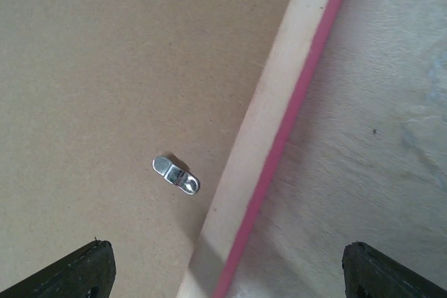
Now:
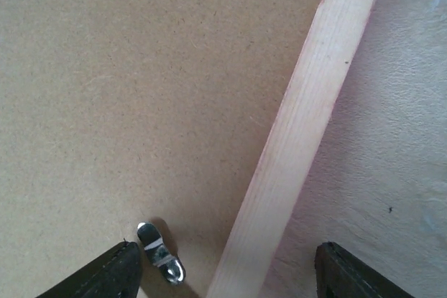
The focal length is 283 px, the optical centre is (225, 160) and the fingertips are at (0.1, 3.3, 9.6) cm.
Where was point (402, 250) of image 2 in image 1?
[385, 166]
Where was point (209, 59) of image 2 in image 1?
[223, 21]
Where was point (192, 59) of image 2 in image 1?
[211, 23]
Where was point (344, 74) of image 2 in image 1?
[320, 16]
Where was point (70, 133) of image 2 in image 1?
[123, 86]
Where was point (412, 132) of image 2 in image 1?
[391, 66]
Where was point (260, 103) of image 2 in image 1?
[260, 49]
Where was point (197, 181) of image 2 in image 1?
[211, 112]
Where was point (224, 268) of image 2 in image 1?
[227, 171]
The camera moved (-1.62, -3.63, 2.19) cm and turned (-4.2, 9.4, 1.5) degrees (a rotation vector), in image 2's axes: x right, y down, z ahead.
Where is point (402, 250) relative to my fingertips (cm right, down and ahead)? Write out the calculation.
Same point in image 1: (385, 166)
Lens distortion: small
Without the rotation = (385, 166) rotated by (4.2, -9.4, -1.5) degrees = (328, 142)
Parallax in y = 142 - 250 = -108 px
Pixels from centre = 142 - 160 = -18 px
Depth = (focal length * move down - pixels from centre * move ahead) / parallax = (283 * (-3.63) - (-18) * 2.19) / (-108) = (-1027.29 - (-39.42)) / (-108) = -987.87 / (-108) = 9.1 cm
Right of the camera = (x - centre x) * depth / focal length = (402 - 225) * 9.1 / 283 = 5.7 cm
Down from the camera = (y - centre y) * depth / focal length = (250 - 160) * 9.1 / 283 = 2.9 cm
From the fingertips = (right, down, depth) - fingertips = (5.7, 2.9, 9.1) - (0.1, 3.3, 9.6) = (5.6, -0.4, -0.5) cm
Would the fingertips close on that exact spot? no
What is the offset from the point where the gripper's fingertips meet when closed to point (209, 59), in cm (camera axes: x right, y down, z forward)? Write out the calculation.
Same point in image 1: (223, 21)
Lens distortion: small
Without the rotation = (223, 21) rotated by (4.2, -9.4, -1.5) degrees = (171, -8)
Parallax in y = -8 - 59 = -67 px
Pixels from centre = -8 - 160 = -168 px
Depth = (focal length * move down - pixels from centre * move ahead) / parallax = (283 * (-3.63) - (-168) * 2.19) / (-67) = (-1027.29 - (-367.92)) / (-67) = -659.37 / (-67) = 9.8 cm
Right of the camera = (x - centre x) * depth / focal length = (209 - 225) * 9.8 / 283 = -0.6 cm
Down from the camera = (y - centre y) * depth / focal length = (59 - 160) * 9.8 / 283 = -3.5 cm
From the fingertips = (right, down, depth) - fingertips = (-0.6, -3.5, 9.8) - (0.1, 3.3, 9.6) = (-0.7, -6.8, 0.2) cm
Would the fingertips close on that exact spot? no
